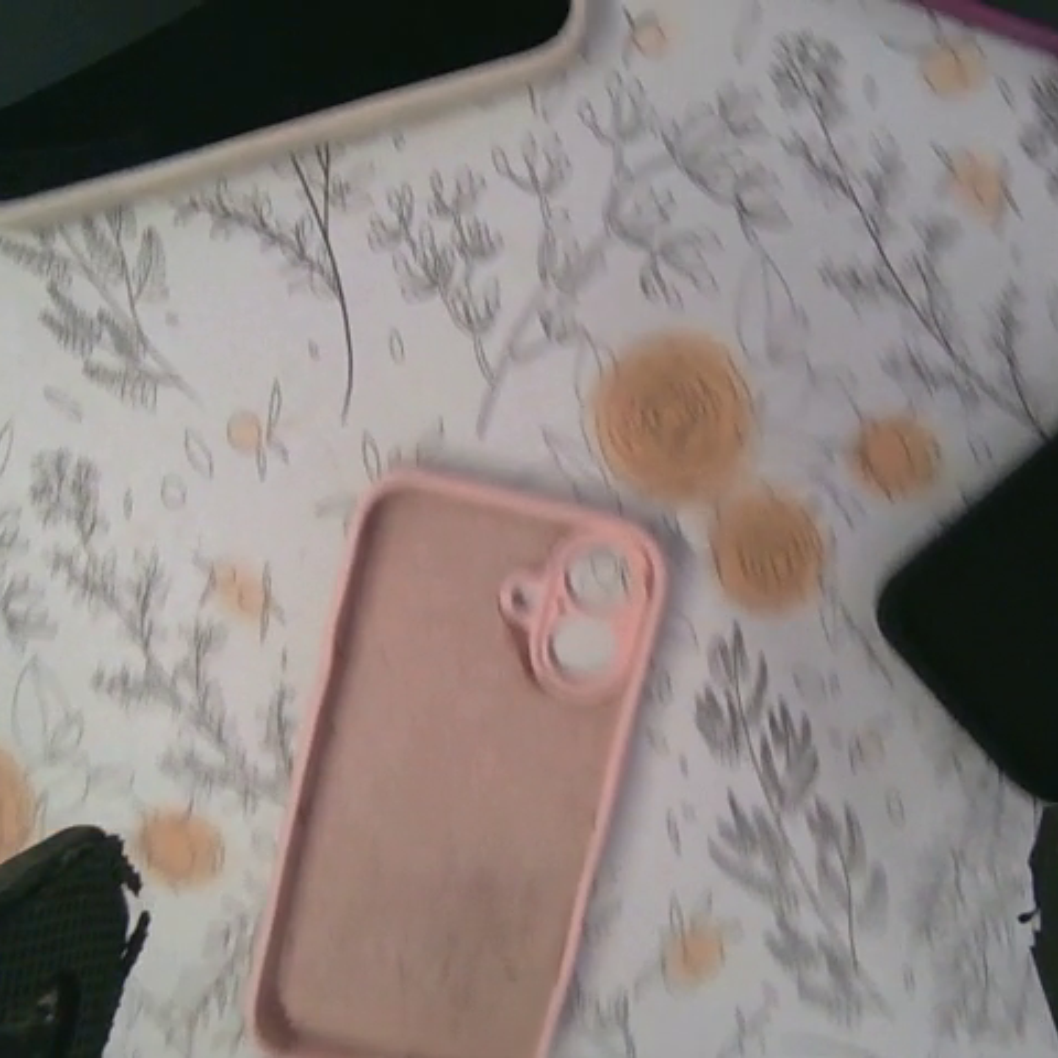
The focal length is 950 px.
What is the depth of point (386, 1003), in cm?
24.0
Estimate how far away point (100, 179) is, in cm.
21.8
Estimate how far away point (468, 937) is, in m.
0.239
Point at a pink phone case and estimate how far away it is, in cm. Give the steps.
Position in the image: (437, 728)
Edge pixels: (303, 750), (610, 821)
Size in the image = sqrt((610 - 303)^2 + (821 - 750)^2) = 315 px
Real size ≈ 7.8 cm
Distance from the camera = focal length * real size / size in the image = 950 * 7.8 / 315 = 23.5 cm
